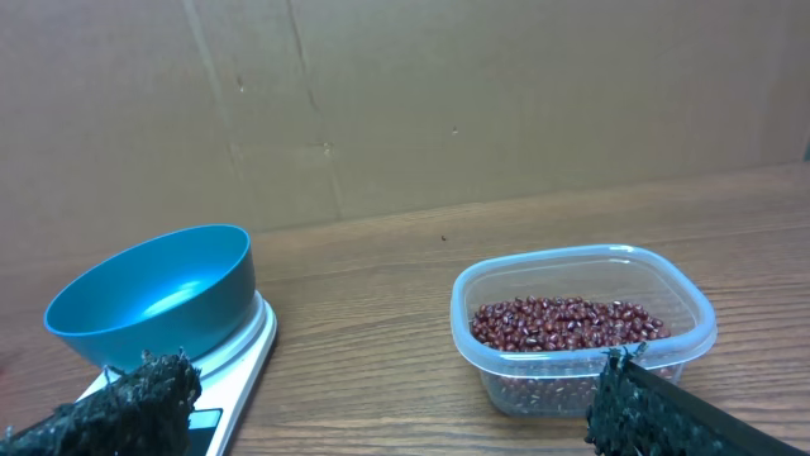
Is the blue bowl near 170,279 still farther away than 20 inches along the line the tool tip is pointing? (Y/N) Answer: N
how far is the white scale near 229,365 in front of gripper along the direction its pointing
I need it in inches. Answer: Along the gripper's pointing direction, the white scale near 229,365 lies ahead of the fingertips by 7.7 inches.
How far left or right of the fingertips is the blue bowl near 170,279 in inches? Answer: Relative to the jaws, the side-to-side position of the blue bowl near 170,279 is 9.6 inches to the left.
For the white scale near 229,365, what's the left/right correction for the gripper in inches? Answer: With respect to the gripper tips, the lateral displacement of the white scale near 229,365 is 5.8 inches to the left.
